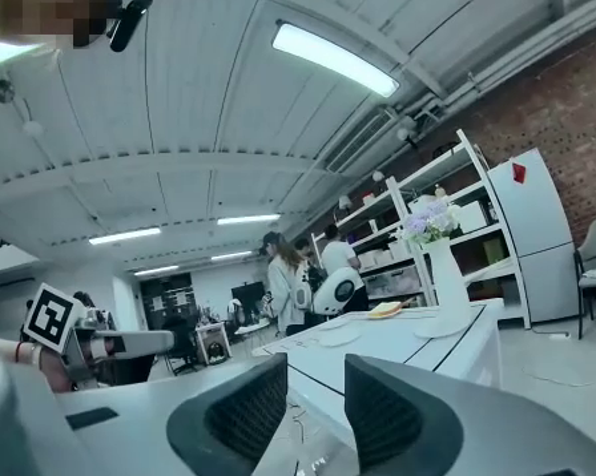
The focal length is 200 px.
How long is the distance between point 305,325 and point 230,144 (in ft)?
7.33

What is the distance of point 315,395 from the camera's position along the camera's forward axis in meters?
0.33

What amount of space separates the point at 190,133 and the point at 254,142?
781 mm

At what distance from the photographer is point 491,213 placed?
1.44 meters

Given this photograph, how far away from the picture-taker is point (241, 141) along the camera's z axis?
2.36 metres

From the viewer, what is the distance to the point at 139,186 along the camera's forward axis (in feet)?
7.91

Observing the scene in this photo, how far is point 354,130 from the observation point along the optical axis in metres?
2.53

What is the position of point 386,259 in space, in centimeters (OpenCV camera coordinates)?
(116.5, 27.9, 247.8)

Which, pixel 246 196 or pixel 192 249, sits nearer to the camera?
pixel 246 196

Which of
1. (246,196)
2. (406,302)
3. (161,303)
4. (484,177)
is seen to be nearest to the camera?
(484,177)

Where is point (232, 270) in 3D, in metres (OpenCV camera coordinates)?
(-1.759, 0.849, 5.174)

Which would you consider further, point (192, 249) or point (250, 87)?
point (192, 249)

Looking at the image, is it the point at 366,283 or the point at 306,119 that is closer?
the point at 306,119

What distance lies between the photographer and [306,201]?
14.661 ft

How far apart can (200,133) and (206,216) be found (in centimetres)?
210.7

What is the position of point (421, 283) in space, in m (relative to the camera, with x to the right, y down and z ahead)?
(1.412, 0.511, 2.019)

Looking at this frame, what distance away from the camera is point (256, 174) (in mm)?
3116

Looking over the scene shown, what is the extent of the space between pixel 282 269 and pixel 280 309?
0.967 ft

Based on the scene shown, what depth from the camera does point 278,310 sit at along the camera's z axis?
4.610 feet

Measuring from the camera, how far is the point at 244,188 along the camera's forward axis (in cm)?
334.6

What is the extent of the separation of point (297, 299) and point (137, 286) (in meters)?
5.72

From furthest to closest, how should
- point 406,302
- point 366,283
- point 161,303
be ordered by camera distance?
1. point 161,303
2. point 366,283
3. point 406,302

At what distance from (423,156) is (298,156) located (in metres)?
1.81
